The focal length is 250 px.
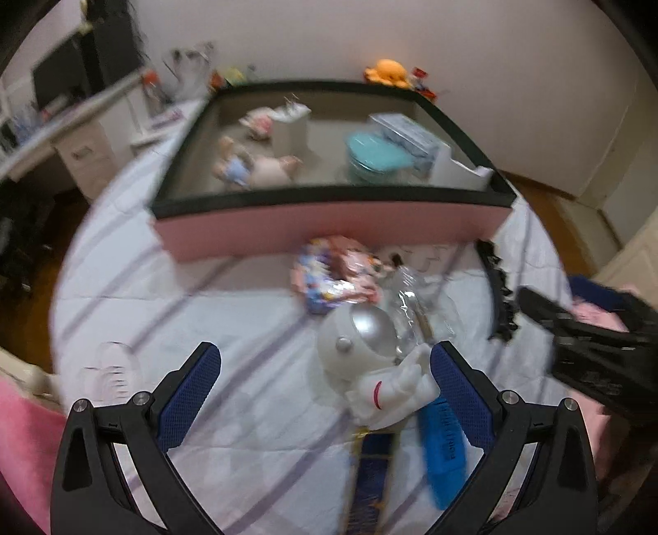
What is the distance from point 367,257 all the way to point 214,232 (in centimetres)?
10.0

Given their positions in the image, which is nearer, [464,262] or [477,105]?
[464,262]

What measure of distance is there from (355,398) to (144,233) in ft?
0.672

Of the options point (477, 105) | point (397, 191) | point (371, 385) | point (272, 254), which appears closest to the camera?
point (371, 385)

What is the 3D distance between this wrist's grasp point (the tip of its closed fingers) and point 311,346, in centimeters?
1.6

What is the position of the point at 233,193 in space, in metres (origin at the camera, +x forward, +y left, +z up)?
(0.131, 0.050, 0.044)

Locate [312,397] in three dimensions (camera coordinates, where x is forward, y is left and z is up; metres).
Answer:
(0.126, 0.006, -0.069)

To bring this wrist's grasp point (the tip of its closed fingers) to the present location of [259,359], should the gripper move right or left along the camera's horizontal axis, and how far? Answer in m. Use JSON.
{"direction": "left", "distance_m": 0.036}

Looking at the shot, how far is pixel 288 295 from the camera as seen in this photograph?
15.9 centimetres

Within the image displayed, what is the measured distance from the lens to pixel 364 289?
14.9cm

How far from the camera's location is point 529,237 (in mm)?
208

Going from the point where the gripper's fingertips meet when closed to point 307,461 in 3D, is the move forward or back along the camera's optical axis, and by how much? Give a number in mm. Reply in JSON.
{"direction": "back", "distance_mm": 25}

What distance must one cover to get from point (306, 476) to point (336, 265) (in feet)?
0.404

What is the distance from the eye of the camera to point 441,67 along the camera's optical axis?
0.923m

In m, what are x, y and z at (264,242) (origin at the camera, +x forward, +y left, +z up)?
(0.166, 0.039, 0.019)

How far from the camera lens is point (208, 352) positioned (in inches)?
3.66

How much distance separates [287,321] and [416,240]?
0.369 ft

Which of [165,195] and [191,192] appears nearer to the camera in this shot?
[165,195]

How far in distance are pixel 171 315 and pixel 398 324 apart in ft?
0.479

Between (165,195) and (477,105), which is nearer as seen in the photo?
(165,195)

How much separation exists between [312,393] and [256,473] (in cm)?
5.8

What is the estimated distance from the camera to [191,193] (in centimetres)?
19.7

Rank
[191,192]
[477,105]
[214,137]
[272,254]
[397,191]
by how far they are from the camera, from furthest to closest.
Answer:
[477,105] → [214,137] → [191,192] → [272,254] → [397,191]

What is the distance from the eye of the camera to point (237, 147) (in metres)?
0.169

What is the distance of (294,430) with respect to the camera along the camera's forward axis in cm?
11.5

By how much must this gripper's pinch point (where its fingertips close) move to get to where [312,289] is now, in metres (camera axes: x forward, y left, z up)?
(0.012, 0.006, 0.024)

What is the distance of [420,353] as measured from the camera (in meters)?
0.103
